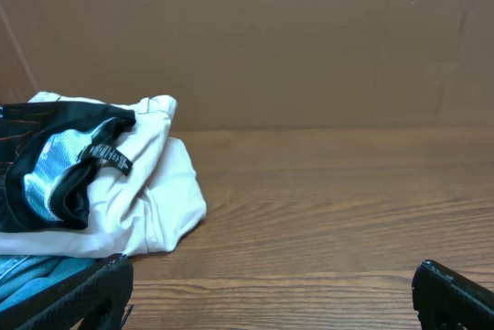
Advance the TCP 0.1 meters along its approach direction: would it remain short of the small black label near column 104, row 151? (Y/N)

Y

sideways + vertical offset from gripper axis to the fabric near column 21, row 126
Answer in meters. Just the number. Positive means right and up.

(-0.283, -0.033)

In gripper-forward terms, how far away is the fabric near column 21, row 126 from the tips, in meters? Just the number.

0.242

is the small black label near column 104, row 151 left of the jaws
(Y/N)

Y

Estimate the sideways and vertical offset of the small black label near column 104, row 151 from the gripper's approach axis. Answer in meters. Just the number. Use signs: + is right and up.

(-0.181, -0.053)

